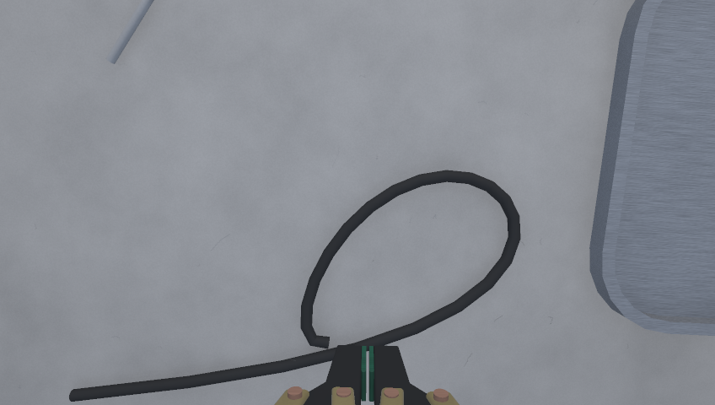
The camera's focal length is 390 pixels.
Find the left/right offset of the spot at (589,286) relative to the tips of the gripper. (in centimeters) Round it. right 13
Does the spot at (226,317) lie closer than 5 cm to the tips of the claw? Nope
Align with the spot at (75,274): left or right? left
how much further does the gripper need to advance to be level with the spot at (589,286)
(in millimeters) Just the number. 82
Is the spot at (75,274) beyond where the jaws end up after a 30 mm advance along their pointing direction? Yep
